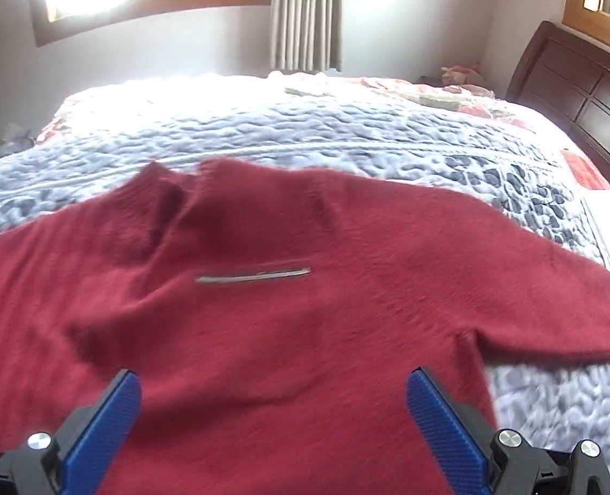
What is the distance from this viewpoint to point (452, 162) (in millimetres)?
338

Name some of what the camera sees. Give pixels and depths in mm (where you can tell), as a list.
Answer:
- grey strip [251, 276]: 247 mm
- pale blue quilted bedspread [327, 135]: 357 mm
- dark red knitted sweater [251, 317]: 225 mm
- floral blanket [409, 91]: 1126 mm
- dark wooden headboard [607, 107]

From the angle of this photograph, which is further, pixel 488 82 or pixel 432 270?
pixel 488 82

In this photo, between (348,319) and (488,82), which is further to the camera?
(488,82)

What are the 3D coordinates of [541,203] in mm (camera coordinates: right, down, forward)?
(297, -62, 335)

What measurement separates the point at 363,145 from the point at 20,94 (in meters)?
2.27

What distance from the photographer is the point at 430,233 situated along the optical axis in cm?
27.6

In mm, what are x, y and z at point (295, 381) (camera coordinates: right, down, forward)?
(-5, 84, 196)

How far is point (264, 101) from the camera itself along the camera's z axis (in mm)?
408

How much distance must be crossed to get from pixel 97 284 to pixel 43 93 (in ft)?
6.89

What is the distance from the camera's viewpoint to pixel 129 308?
209 mm

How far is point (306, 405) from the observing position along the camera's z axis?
0.19 meters

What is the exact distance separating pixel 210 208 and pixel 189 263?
0.05m

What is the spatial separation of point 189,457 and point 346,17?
1.79m

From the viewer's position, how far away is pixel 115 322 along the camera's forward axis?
0.20m

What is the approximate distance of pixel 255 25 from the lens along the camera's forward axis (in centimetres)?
144.7

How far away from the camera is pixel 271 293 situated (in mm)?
239

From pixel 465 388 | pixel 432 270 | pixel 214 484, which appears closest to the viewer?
pixel 214 484
